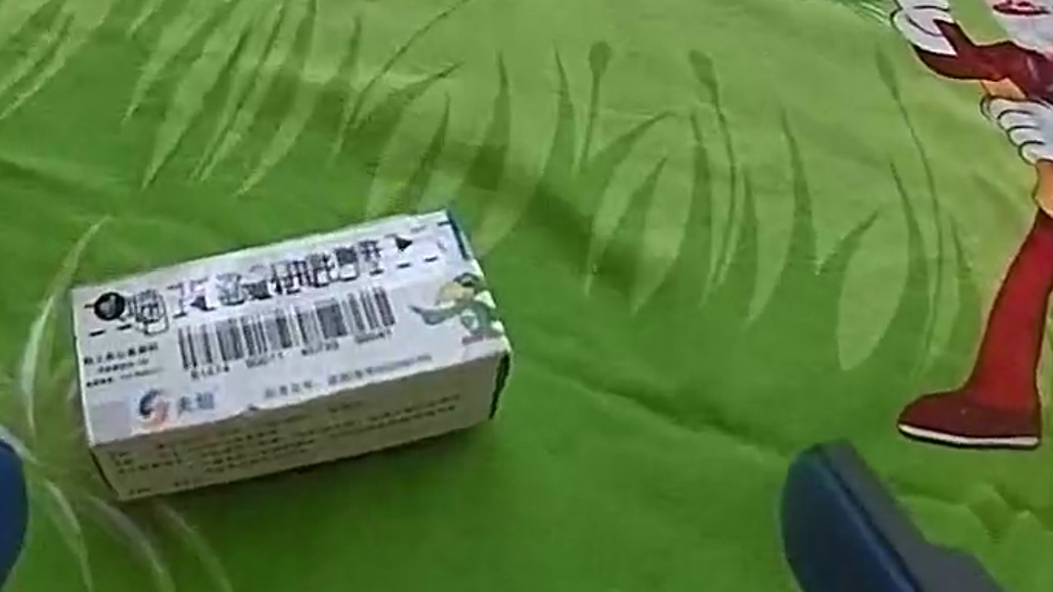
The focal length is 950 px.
How long is it, the barcoded carton located at x=363, y=339?
A. 0.072 meters
B. 0.146 meters
C. 0.035 meters
D. 0.017 meters
Answer:
A.
i need the depth for the barcoded carton located at x=363, y=339
A. 0.035 meters
B. 0.074 meters
C. 0.336 meters
D. 0.158 meters
Answer:
D.
Quick check: the barcoded carton located at x=363, y=339 wider than 0.06 meters?
A. No
B. Yes
Answer:
A.
